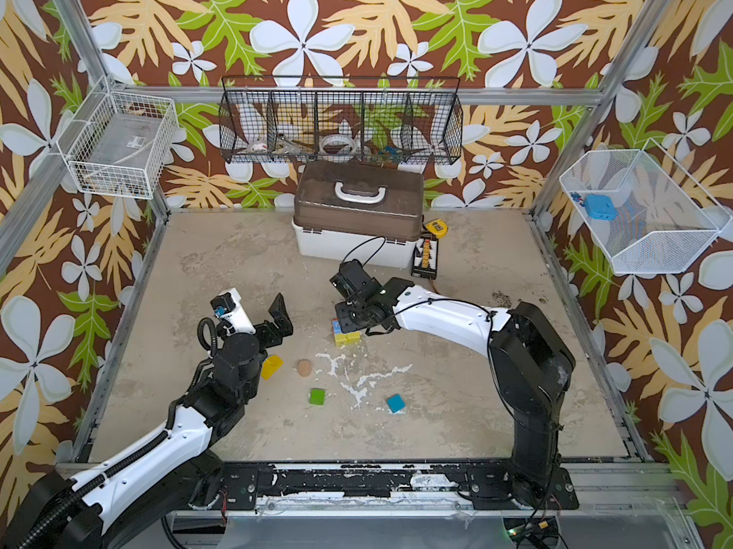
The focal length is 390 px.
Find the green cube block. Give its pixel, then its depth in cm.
(317, 395), 87.1 cm
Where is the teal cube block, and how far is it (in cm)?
(396, 403), 86.3 cm
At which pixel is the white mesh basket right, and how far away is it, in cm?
(664, 220), 79.2 cm
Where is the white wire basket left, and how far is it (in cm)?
(122, 144), 87.3 cm
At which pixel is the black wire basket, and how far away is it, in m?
(317, 120), 0.985 m
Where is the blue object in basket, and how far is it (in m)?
(600, 206), 0.870 m
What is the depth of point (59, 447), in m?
0.793
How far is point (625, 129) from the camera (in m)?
0.899
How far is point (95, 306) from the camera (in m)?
0.915
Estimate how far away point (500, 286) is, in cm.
106.0
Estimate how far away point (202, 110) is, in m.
0.995
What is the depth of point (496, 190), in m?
1.215
